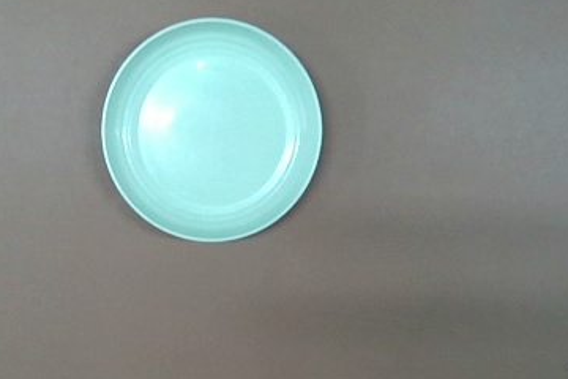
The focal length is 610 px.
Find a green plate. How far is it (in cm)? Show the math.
Pixel: (212, 130)
Endpoints: (212, 18), (212, 242)
Apparent size = 242 - 18 = 224 px
Real size ≈ 20.1 cm
Distance from the camera = focal length * real size / apparent size = 610 * 20.1 / 224 = 54.7 cm
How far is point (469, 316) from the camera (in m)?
0.602
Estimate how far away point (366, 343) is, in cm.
60.7
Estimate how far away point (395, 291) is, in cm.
59.9
